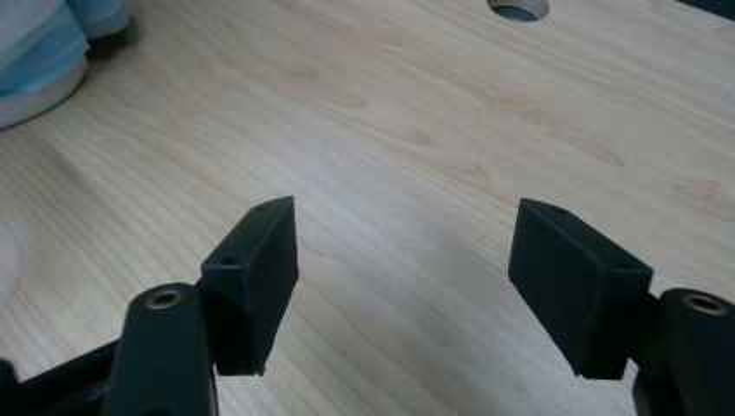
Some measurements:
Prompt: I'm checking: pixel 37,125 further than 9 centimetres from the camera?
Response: yes

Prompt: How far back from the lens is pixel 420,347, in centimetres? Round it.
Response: It's roughly 16 centimetres from the lens.

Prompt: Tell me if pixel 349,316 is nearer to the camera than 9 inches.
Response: yes

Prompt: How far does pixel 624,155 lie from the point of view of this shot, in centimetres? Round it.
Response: Maybe 22 centimetres.

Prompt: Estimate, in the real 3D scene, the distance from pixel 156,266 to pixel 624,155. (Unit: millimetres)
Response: 264 millimetres or so.

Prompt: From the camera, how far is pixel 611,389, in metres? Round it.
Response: It's about 0.16 metres away.

